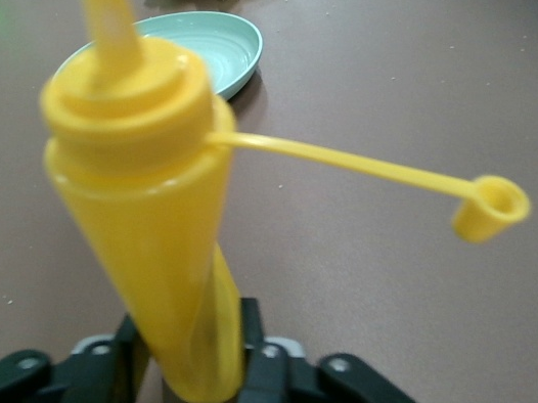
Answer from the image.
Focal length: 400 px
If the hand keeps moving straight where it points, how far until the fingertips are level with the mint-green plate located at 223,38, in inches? 10.2 inches
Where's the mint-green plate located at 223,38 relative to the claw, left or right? right
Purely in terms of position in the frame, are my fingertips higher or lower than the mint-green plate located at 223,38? lower
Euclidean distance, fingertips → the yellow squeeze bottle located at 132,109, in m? 0.118 meters
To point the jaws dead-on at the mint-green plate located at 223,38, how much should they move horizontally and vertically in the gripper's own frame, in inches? 0.5 inches right and 6.7 inches up
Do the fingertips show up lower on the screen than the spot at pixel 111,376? no
